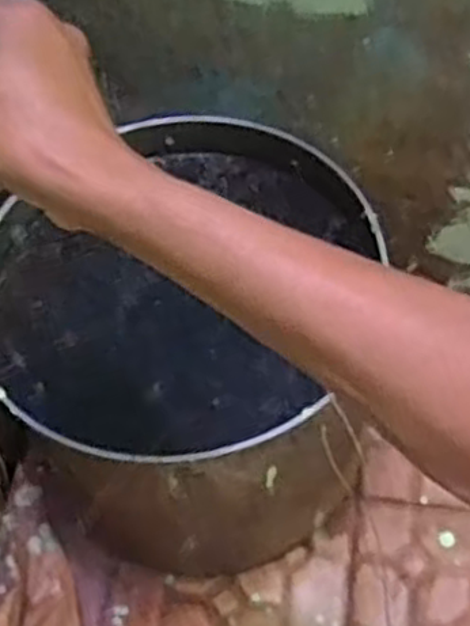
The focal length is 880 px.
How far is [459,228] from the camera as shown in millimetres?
769

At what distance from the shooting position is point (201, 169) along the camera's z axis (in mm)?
731

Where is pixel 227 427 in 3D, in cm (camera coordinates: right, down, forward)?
(-0.5, 7.6, 60.3)

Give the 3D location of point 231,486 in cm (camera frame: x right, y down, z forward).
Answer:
(-0.2, 11.7, 61.0)

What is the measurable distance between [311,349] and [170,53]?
15.49 inches

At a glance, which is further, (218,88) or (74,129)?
(218,88)

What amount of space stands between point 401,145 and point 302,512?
30.2cm

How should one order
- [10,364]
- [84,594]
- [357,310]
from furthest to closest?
1. [84,594]
2. [10,364]
3. [357,310]

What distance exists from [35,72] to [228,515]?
1.278 feet

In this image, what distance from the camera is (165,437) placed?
60.2cm

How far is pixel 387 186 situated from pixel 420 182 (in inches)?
1.09

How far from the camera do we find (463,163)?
2.292 ft

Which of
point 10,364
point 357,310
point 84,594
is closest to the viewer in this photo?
point 357,310

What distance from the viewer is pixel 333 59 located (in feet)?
2.073

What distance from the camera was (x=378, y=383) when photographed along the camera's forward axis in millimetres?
321

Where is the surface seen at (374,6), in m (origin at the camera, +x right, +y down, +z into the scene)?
(0.095, -0.210, 0.585)

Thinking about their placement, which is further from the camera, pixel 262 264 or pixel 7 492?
pixel 7 492

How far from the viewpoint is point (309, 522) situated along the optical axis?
729 mm

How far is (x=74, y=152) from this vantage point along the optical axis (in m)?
0.329

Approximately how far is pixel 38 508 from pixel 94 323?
0.237 metres

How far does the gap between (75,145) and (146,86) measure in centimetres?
37.3

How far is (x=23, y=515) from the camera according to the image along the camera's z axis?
0.812 metres

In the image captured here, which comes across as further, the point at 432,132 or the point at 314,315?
the point at 432,132
